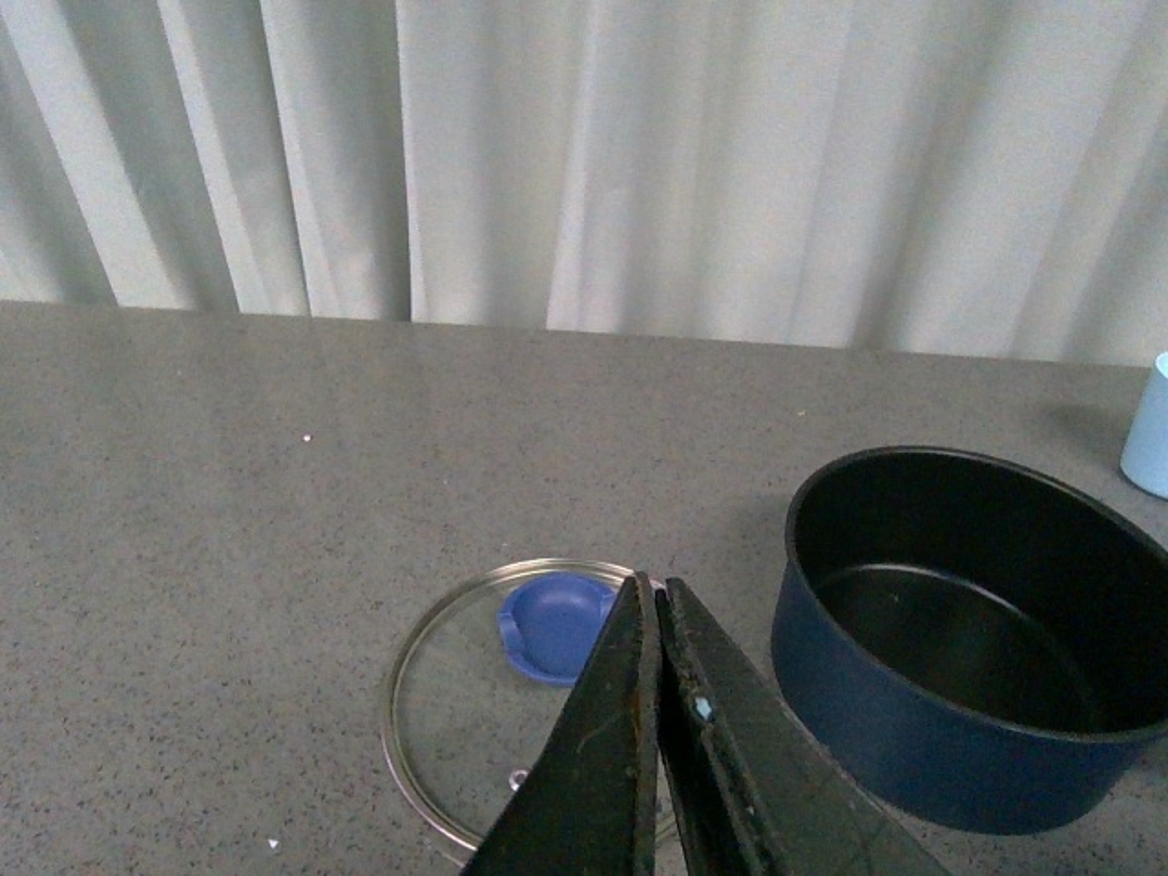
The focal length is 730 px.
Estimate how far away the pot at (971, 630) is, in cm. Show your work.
True span ≈ 17.6 cm
Edge pixels: (950, 825), (999, 460)
Span in pixels = √((999 - 950)² + (825 - 460)²) = 368 px
Depth = focal length × true span / span in pixels = 730 × 17.6 / 368 = 34.9 cm
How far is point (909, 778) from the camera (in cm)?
29.2
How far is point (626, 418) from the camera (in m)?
0.563
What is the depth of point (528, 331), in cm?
69.0
